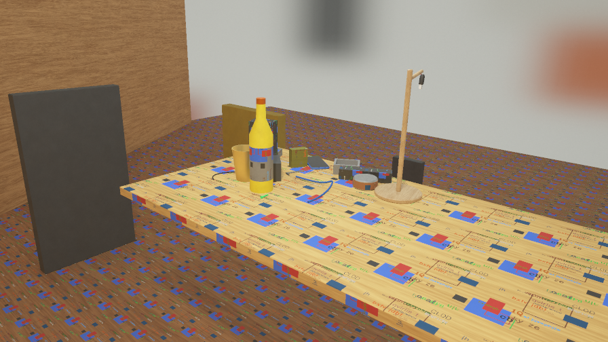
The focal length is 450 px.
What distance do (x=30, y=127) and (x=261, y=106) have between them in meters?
1.676

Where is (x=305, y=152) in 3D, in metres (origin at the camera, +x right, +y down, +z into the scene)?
(0.004, -0.071, 1.696)

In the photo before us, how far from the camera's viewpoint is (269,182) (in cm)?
144.2

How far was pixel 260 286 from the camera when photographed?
2575 millimetres

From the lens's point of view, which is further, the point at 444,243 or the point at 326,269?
the point at 444,243

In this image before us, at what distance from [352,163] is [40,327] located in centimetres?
174.7

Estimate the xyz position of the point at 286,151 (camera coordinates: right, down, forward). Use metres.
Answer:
(-0.077, -0.082, 1.907)

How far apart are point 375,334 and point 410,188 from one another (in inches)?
40.96

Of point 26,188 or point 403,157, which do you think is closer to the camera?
point 403,157

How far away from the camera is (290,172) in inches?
64.42

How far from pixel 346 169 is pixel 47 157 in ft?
5.997

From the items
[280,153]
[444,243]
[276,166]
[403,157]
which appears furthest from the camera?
[280,153]

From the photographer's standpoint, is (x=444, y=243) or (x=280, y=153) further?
(x=280, y=153)

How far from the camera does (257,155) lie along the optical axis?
140.2cm

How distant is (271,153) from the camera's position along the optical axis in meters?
1.422

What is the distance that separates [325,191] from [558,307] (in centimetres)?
74.0

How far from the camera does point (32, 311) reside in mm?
2307

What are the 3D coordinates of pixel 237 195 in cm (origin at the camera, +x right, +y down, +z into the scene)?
(-21.0, 7.8, 141.8)

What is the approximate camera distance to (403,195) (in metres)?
1.420

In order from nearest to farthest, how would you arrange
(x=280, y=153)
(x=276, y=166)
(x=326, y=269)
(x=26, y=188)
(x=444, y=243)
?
(x=326, y=269)
(x=444, y=243)
(x=276, y=166)
(x=280, y=153)
(x=26, y=188)

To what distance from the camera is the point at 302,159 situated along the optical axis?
1.701 meters

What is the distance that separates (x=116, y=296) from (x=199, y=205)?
1.440 meters

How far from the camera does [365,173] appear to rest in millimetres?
1562
